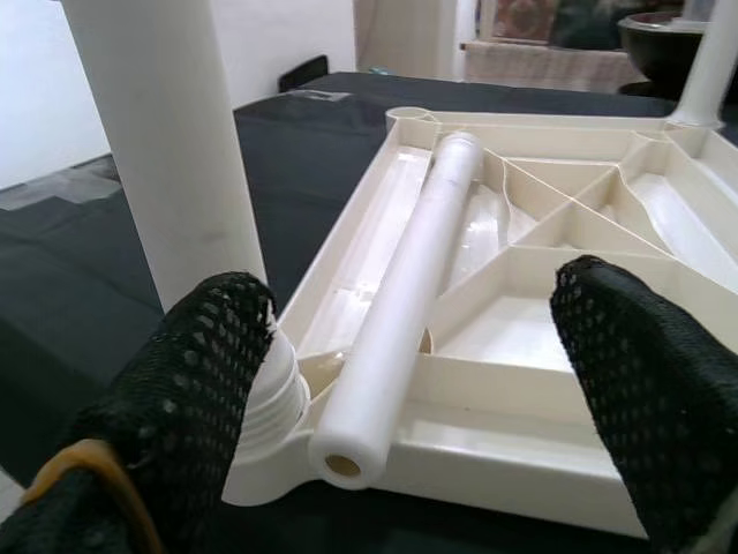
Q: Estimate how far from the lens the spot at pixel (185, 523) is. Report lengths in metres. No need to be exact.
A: Its depth is about 0.06 metres.
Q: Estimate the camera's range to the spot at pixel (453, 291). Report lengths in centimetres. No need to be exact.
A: I'd say 22 centimetres.
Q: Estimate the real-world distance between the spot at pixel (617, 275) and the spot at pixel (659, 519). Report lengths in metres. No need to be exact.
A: I get 0.04 metres.
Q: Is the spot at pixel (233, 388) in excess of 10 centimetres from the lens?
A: No.
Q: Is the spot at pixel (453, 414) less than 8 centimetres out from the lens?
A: No.
